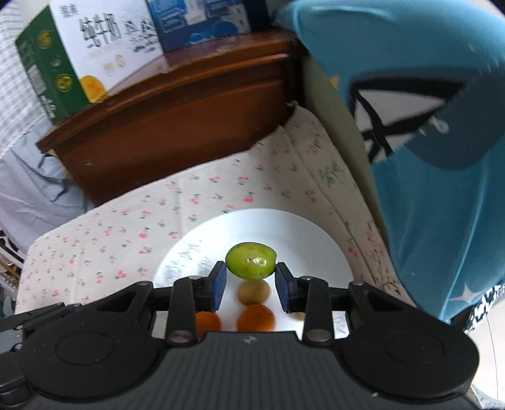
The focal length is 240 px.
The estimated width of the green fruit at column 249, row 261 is 32 mm.
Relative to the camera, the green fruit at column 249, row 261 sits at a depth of 142 mm.
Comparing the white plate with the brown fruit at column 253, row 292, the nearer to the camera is the brown fruit.
